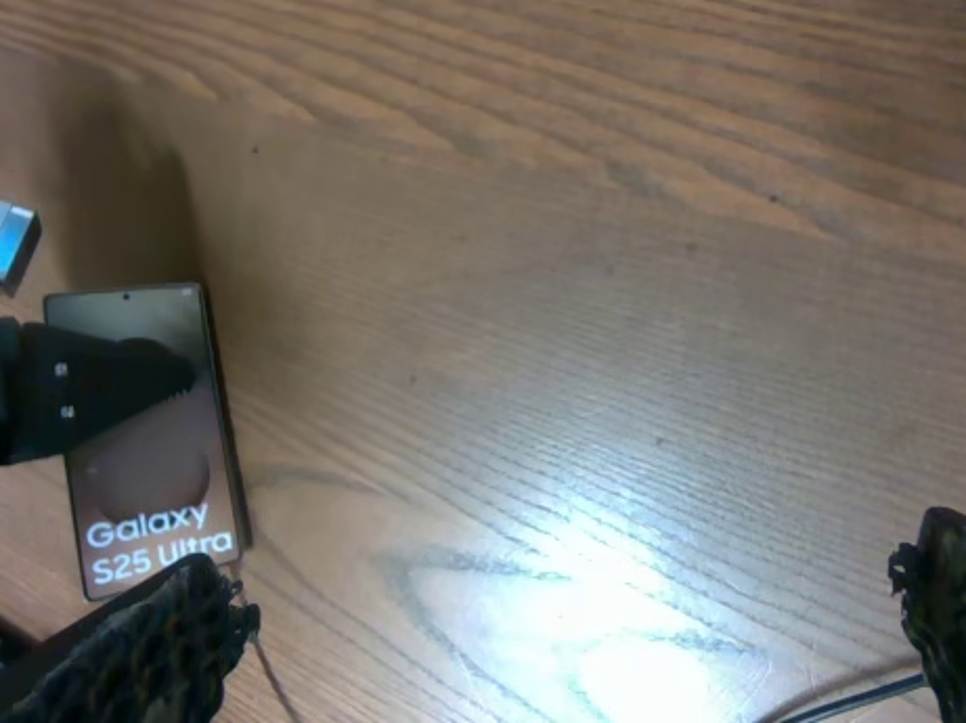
Prompt: What's the distance to the phone from the camera position in centimeters?
Response: About 36.9 centimeters.

Prompt: Where is the phone left-right relative to the gripper fingers, and how far in centimeters?
Response: Left: 21.5 centimeters.

